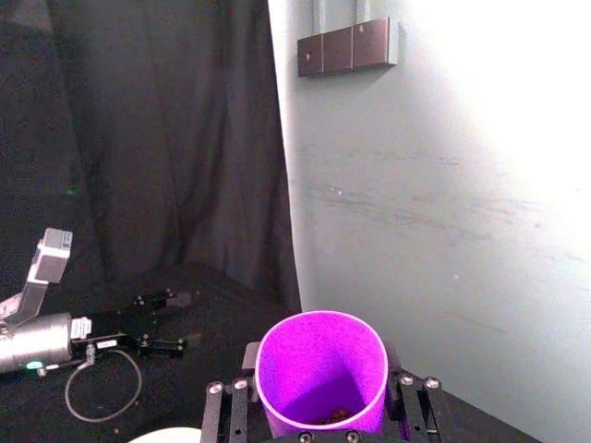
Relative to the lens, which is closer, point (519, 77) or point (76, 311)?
point (519, 77)

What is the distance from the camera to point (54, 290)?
0.807m

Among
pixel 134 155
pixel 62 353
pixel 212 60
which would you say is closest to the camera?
pixel 62 353

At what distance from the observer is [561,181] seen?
23.08 inches

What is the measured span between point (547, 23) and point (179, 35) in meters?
0.722

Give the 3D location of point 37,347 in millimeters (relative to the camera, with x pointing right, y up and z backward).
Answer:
(-288, -140, -403)

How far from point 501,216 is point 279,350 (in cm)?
64.0

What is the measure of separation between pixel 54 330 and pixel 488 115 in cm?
73.5

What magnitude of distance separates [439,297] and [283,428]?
0.745m

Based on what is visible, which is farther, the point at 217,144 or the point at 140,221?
the point at 217,144

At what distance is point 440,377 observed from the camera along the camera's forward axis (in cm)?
83.3

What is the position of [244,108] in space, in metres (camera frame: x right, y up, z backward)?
(-0.133, 0.301, -0.959)

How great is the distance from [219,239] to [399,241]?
487mm

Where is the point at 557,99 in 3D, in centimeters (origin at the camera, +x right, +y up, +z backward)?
(41.4, 19.4, -56.8)

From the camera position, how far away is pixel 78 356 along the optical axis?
1.414 feet

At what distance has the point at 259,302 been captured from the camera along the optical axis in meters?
0.747

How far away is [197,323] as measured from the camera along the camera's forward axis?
681mm

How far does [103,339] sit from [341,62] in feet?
2.338

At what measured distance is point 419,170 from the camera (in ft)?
2.499

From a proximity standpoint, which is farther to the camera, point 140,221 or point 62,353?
point 140,221

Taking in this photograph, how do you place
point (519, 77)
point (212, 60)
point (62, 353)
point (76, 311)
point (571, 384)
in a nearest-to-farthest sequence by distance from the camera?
point (62, 353)
point (519, 77)
point (571, 384)
point (76, 311)
point (212, 60)

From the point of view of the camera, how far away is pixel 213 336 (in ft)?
2.085

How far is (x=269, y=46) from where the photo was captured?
0.915m
